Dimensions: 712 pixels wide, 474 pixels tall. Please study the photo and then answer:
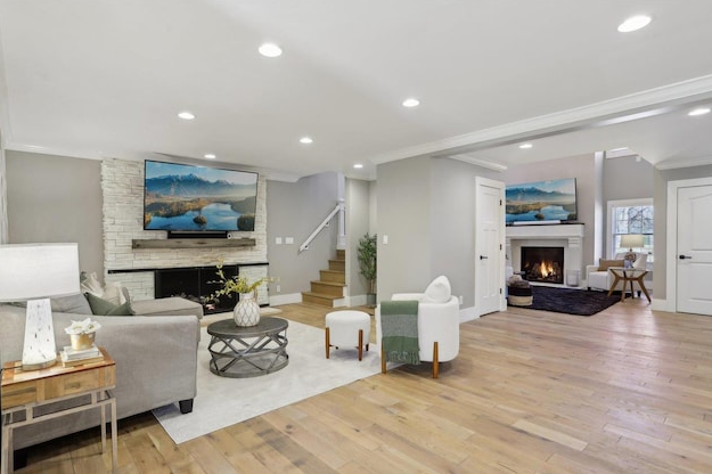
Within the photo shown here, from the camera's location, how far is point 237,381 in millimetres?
3217

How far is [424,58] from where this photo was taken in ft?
8.61

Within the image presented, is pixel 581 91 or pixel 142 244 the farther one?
pixel 142 244

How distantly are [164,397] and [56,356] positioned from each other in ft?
2.44

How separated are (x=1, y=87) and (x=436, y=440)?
414 centimetres

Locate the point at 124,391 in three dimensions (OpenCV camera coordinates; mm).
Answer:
(-1435, 957, 2324)

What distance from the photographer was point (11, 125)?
4.01m

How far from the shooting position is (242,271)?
21.3 ft

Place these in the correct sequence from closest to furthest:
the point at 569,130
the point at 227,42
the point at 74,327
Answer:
the point at 74,327
the point at 227,42
the point at 569,130

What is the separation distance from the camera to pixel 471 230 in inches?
221

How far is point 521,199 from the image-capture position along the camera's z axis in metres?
10.3

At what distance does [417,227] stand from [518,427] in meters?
3.05

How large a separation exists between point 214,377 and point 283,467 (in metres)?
1.54

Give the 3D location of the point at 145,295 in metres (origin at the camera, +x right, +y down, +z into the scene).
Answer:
(-3.10, 0.86, 5.52)

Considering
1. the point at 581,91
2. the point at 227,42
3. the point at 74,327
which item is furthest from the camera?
the point at 581,91

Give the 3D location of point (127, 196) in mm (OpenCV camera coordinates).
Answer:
(-3344, -592, 5480)

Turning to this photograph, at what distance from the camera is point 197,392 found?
3.00m

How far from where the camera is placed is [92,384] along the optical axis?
6.22 feet

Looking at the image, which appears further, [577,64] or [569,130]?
[569,130]

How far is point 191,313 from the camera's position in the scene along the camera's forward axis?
4086 mm

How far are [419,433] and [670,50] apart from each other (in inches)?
118

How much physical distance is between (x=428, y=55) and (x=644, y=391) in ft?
10.1

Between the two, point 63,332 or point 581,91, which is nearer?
point 63,332
